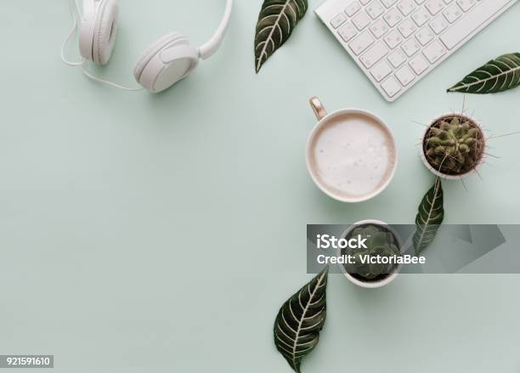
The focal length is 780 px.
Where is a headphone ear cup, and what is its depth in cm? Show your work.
Pixel: (166, 63)
Edge pixels: (138, 82), (190, 45)
Span in the image = √((190 − 138)² + (82 − 45)²) = 64 px
Actual span ≈ 6.3 cm
Distance = focal length × actual span / span in the image = 780 × 6.3 / 64 = 76.8 cm
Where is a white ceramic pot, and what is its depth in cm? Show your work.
Pixel: (386, 279)
Edge pixels: (372, 288), (374, 220)
Span in the image = √((374 − 372)² + (288 − 220)²) = 68 px
Actual span ≈ 6.8 cm
Distance = focal length × actual span / span in the image = 780 × 6.8 / 68 = 78.0 cm
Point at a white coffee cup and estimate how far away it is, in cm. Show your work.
Pixel: (345, 165)
Edge pixels: (315, 97), (375, 196)
Span in the image = √((375 − 315)² + (196 − 97)²) = 116 px
Actual span ≈ 11.7 cm
Distance = focal length × actual span / span in the image = 780 × 11.7 / 116 = 78.7 cm
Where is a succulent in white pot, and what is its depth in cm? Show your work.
Pixel: (374, 248)
Edge pixels: (368, 287), (375, 220)
Span in the image = √((375 − 368)² + (287 − 220)²) = 67 px
Actual span ≈ 6.7 cm
Distance = focal length × actual span / span in the image = 780 × 6.7 / 67 = 78.0 cm
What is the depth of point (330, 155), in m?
0.79
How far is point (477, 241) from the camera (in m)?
0.82
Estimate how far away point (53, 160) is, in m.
0.84
